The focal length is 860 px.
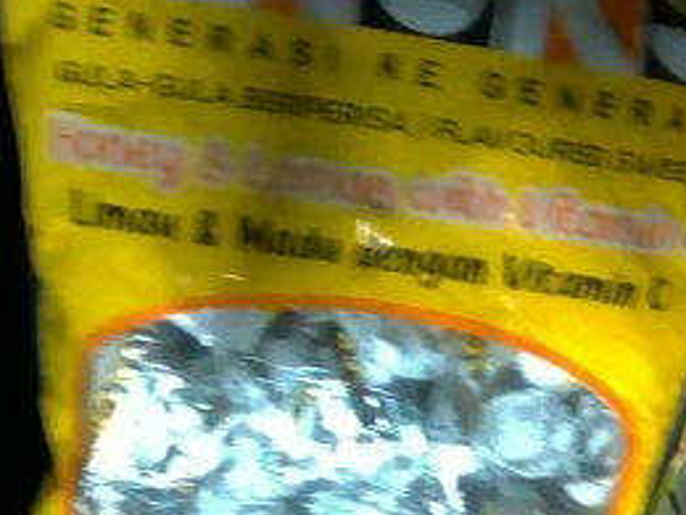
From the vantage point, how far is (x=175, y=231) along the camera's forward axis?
11.2 centimetres

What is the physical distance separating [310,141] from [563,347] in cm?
4.3

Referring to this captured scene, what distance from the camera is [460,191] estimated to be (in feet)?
0.36

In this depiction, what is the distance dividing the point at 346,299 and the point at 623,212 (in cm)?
3.8

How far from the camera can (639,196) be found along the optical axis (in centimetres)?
11.0

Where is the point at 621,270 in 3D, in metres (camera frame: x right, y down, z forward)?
(0.037, 0.002, 0.111)

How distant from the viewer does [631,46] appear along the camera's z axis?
109mm

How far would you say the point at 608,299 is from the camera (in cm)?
11.2

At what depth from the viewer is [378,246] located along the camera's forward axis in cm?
11.1

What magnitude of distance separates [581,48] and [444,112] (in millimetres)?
19

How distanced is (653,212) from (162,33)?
6.6cm

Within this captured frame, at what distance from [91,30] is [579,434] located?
0.08m

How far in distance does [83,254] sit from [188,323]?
0.02 metres

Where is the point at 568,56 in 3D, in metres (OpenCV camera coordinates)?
(0.029, -0.025, 0.109)

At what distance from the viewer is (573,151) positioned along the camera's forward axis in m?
0.11

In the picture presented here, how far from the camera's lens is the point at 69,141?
111mm

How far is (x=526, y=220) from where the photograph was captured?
0.11 meters

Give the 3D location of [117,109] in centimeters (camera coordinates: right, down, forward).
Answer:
(-2.7, -1.8, 11.0)
